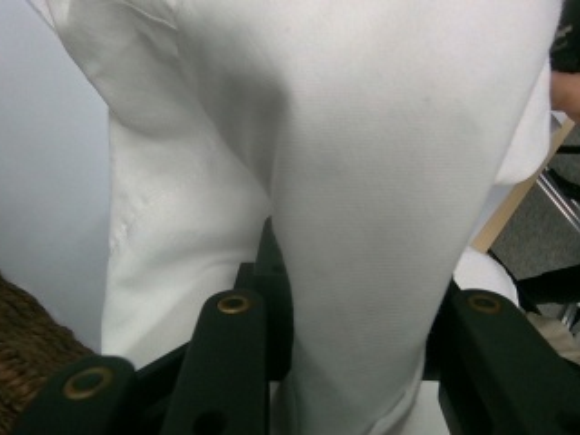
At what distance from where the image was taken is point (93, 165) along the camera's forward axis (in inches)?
10.62

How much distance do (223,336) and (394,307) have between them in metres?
0.029

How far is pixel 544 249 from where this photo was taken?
1357 millimetres

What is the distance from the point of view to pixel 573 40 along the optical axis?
0.203 meters

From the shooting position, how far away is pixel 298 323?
0.245 ft

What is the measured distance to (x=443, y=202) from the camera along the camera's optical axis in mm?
59

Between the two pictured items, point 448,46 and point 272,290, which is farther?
point 272,290

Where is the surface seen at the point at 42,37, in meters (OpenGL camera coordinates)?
(-0.168, 0.123, -0.269)

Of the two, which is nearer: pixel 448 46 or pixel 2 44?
pixel 448 46

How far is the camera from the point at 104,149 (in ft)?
0.896

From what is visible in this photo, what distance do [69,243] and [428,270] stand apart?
0.257 m

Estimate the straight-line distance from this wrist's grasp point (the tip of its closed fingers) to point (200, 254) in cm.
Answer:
4.4

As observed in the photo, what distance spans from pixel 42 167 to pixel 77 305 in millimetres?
93

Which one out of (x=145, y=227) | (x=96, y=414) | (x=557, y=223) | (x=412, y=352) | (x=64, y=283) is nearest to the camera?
(x=96, y=414)

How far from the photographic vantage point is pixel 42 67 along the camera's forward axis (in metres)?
0.267

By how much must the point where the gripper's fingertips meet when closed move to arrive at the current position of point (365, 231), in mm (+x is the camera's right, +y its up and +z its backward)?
(0, 5, 51)

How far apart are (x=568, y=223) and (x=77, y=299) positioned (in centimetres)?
164.4

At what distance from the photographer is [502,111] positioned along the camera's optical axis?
5.5 centimetres

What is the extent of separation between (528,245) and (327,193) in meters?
1.517

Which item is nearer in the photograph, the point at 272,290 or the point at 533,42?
the point at 533,42

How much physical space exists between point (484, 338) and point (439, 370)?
1.9cm

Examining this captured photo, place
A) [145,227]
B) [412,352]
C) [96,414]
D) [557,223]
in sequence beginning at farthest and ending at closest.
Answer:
1. [557,223]
2. [145,227]
3. [412,352]
4. [96,414]

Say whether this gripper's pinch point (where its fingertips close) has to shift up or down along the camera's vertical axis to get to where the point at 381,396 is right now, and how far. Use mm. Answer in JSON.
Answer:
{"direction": "down", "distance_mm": 27}

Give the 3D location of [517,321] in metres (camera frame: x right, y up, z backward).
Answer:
(0.040, -0.018, -0.068)

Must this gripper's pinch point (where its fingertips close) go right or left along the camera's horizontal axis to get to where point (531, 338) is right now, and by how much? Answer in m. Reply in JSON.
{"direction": "right", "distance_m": 0.027}

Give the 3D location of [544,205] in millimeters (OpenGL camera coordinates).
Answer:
(920, 43, -1390)

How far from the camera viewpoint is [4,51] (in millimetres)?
261
